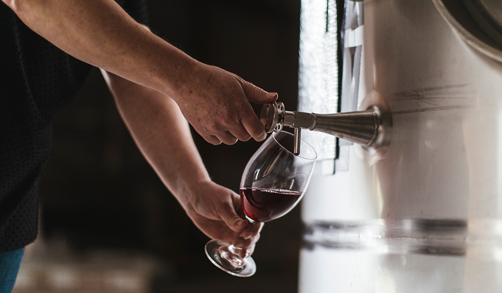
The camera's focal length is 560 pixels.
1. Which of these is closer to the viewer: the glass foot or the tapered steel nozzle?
The tapered steel nozzle, by the look of it.
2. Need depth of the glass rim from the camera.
The camera is 29.2 in from the glass rim.
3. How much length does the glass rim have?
It measures roughly 2.6 in.
